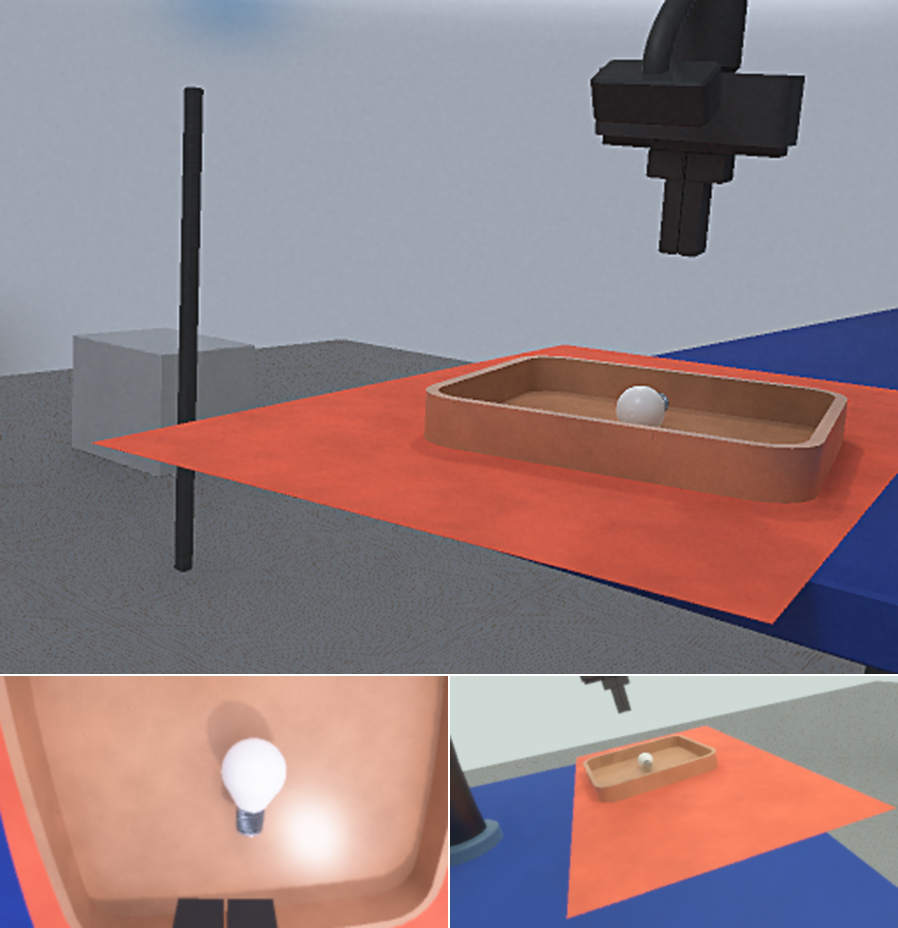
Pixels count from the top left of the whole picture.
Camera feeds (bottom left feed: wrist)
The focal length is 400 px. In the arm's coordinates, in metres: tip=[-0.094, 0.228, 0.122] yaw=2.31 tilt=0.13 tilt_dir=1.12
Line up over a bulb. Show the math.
Bulb: at (252, 781)
Spot straight below the gripper: (216, 759)
Gap right in the picture ≈ 0.015 m
Gap up in the picture ≈ 0.001 m
Picture right, in the arm's axes = (cos(yaw), sin(yaw)) = (cos(2.31), sin(2.31)) = (-0.674, 0.739)
Picture up, in the arm's axes = (-sin(yaw), cos(yaw)) = (-0.739, -0.674)
Move = gap right × picture right + gap up × picture up = 0.015 × (-0.674, 0.739) + 0.001 × (-0.739, -0.674) = (-0.011, 0.010) m
New position = tip + move = (-0.094, 0.228) + (-0.011, 0.010) = (-0.105, 0.238) m
Length of the move = √((-0.011)² + 0.010²) = 0.015 m
Lined up to begin with (within 0.02 m)? 0.015 < 0.02, so yes
